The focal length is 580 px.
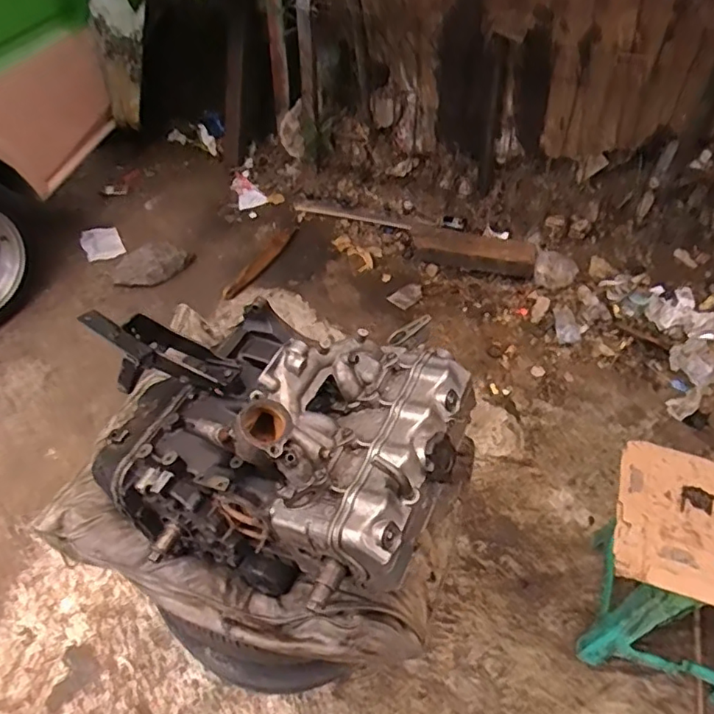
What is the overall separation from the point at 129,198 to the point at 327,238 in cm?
83.3

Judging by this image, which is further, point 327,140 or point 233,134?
point 233,134

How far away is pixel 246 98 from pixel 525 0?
1210 millimetres

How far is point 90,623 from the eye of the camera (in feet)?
4.345

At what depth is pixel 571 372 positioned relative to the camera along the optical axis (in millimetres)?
1775

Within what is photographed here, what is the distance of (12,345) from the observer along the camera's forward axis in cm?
187.0

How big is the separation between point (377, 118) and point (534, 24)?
2.027 feet

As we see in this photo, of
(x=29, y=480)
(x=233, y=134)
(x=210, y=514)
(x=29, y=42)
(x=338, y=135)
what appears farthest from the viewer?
(x=233, y=134)

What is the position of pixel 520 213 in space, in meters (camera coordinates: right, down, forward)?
(0.582, -0.509, 2.050)

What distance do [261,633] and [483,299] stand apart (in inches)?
53.96

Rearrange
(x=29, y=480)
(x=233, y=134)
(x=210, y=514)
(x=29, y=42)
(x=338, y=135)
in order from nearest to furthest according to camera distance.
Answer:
(x=210, y=514), (x=29, y=480), (x=29, y=42), (x=338, y=135), (x=233, y=134)

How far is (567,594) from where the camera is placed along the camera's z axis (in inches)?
55.21

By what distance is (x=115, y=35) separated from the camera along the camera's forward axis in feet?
7.447

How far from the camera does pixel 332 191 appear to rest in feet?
7.183

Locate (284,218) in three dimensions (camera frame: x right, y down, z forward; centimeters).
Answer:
(-27.1, -51.9, 215.8)

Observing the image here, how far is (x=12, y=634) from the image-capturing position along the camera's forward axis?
127.9cm

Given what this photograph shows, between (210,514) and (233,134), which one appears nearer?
(210,514)

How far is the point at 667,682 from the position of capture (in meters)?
1.271

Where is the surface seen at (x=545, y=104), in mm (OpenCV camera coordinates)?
(590, -790, 1802)

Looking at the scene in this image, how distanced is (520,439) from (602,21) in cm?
115.5

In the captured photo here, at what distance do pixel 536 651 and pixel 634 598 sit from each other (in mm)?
287

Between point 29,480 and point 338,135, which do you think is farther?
point 338,135

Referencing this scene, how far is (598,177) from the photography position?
6.237ft
